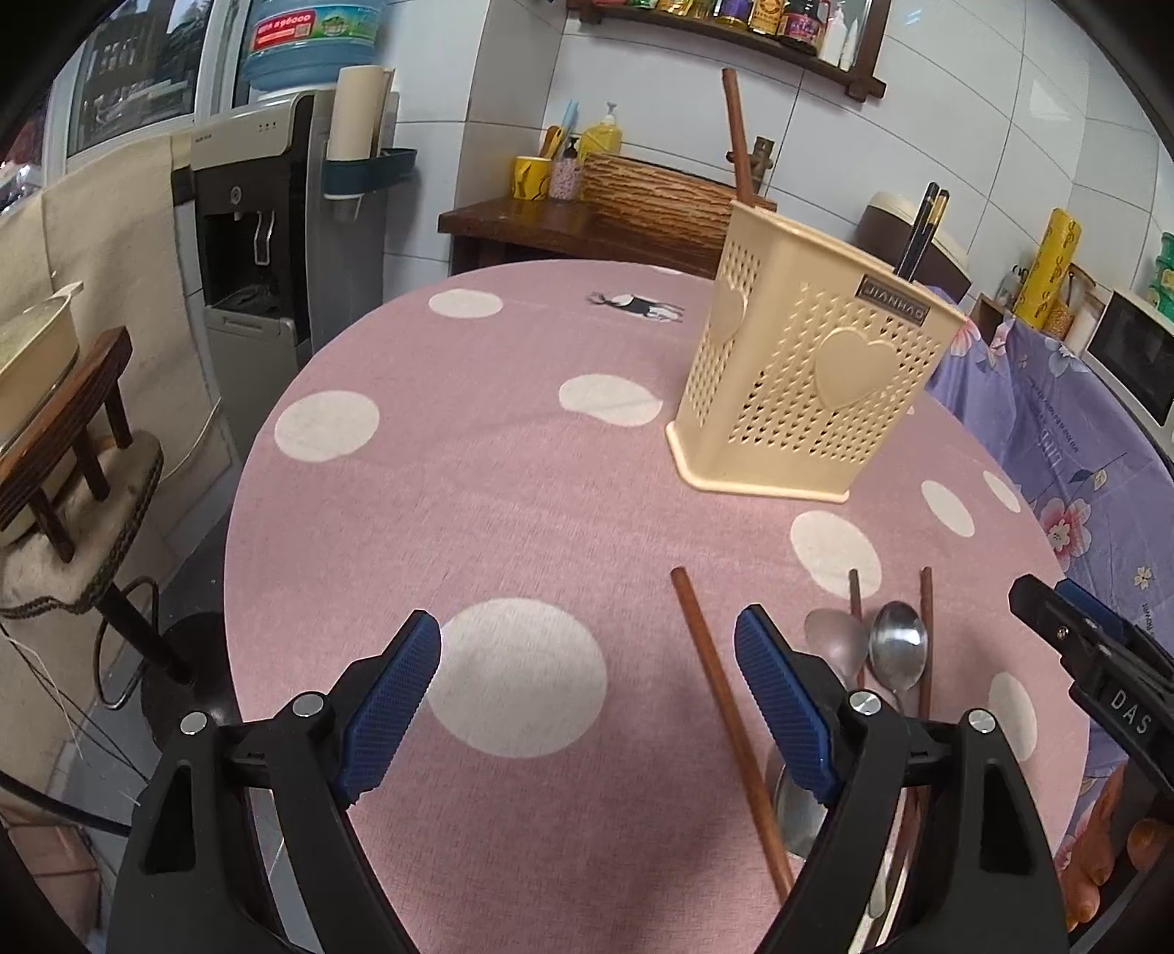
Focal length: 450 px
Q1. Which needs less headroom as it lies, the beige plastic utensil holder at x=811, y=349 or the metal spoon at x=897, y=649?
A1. The metal spoon

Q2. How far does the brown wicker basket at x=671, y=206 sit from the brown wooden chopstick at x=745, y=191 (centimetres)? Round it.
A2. ~53 centimetres

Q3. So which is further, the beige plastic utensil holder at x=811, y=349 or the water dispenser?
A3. The water dispenser

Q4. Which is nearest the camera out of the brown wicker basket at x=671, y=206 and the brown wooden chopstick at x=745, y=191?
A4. The brown wooden chopstick

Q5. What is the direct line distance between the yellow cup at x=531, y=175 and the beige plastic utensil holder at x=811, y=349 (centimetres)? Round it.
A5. ~93 centimetres

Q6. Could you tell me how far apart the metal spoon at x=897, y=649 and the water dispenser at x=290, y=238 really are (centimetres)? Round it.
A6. ~87 centimetres

